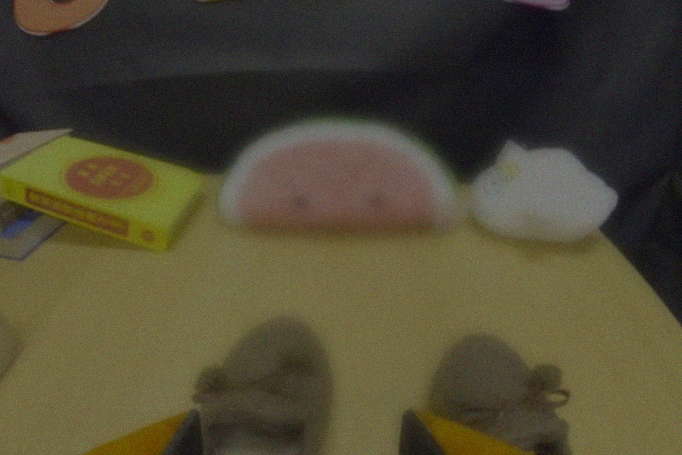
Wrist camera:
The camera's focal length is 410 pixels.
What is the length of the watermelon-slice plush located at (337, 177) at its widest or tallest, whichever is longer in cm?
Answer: 27.7
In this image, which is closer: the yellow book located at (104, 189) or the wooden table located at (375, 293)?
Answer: wooden table
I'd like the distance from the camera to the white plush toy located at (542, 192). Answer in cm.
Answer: 43.4
